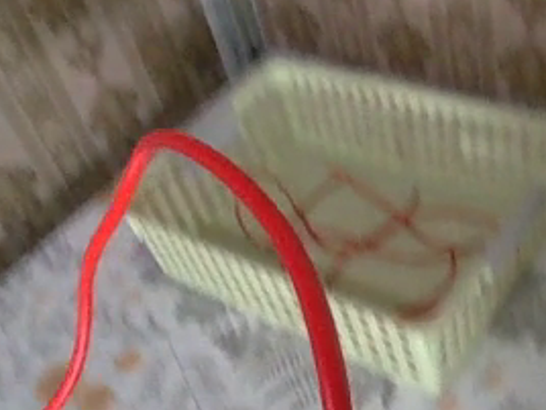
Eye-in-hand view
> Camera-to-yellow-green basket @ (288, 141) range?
75.1 centimeters
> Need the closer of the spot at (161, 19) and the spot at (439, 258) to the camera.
the spot at (439, 258)
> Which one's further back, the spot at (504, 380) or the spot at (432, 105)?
the spot at (432, 105)
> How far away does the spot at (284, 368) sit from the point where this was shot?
57.1 centimeters
